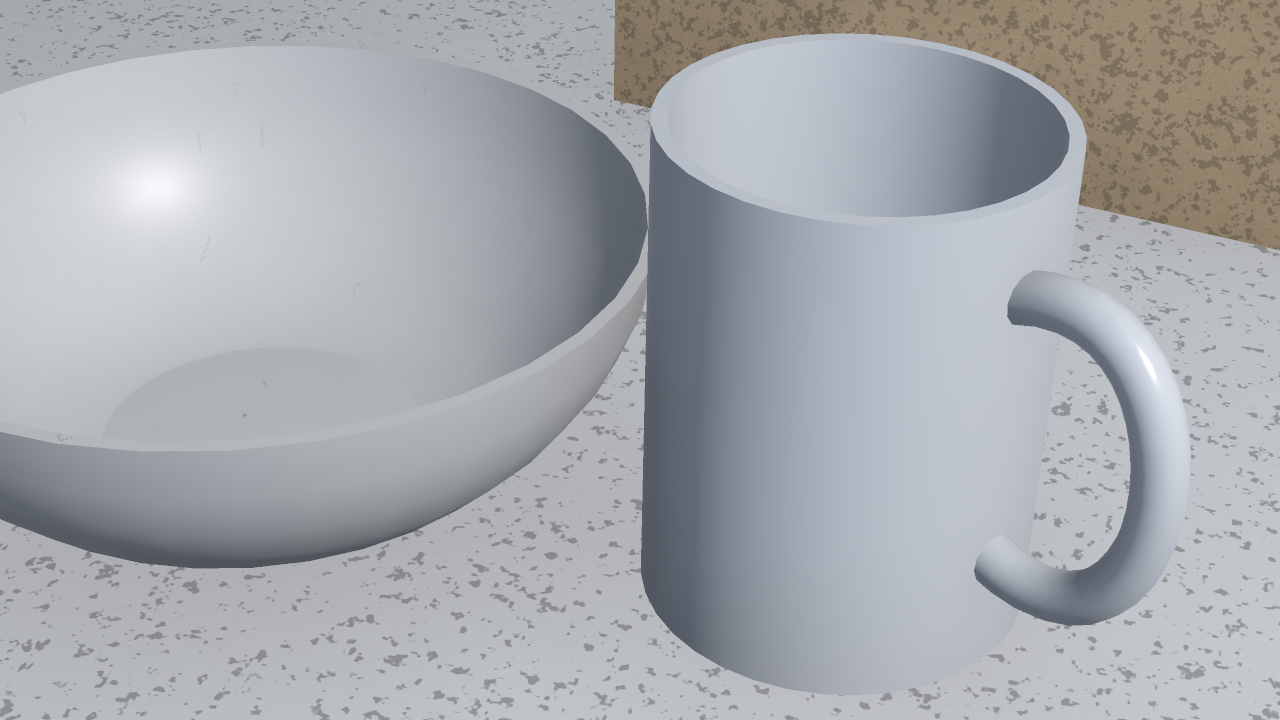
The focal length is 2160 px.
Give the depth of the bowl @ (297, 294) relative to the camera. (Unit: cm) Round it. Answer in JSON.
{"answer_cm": 51}

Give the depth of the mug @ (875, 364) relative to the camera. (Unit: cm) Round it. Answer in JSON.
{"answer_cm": 37}

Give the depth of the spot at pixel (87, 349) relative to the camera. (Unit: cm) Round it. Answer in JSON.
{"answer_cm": 49}

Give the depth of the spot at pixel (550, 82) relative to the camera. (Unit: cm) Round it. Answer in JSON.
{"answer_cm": 63}

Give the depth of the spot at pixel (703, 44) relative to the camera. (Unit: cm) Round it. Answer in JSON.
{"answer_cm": 60}

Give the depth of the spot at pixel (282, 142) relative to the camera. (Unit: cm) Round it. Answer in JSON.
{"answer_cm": 52}

